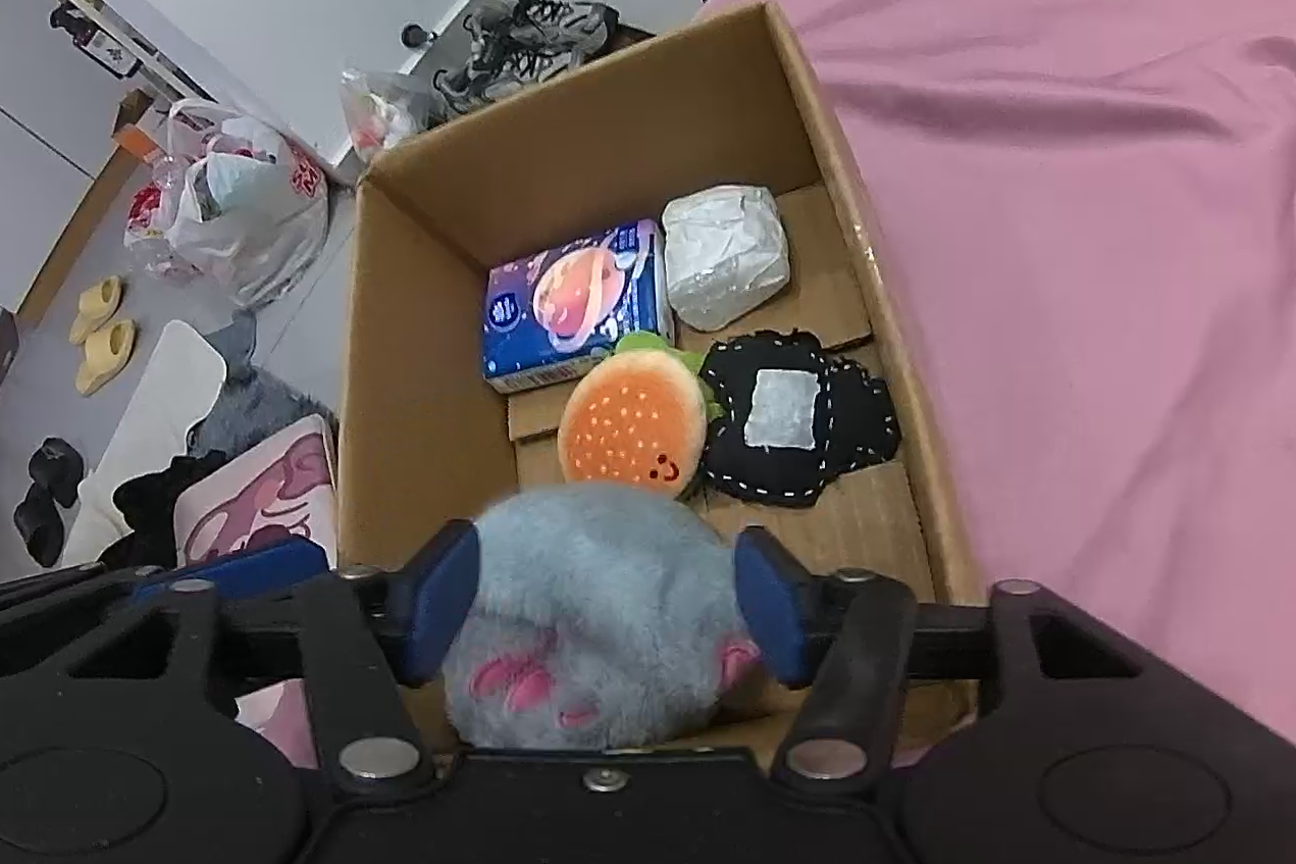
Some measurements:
Is the white plastic bag near (x=727, y=243) too wide to grasp if the fingers open to 2 cm? Yes or no?
Yes.
Which way, up or down in the image, would the white plastic bag near (x=727, y=243) have to slide to end up at the cardboard box near (x=716, y=100)?
Up.
With the cardboard box near (x=716, y=100) as the fixed target, is the plush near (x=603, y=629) moved down or up in the image?
Up.
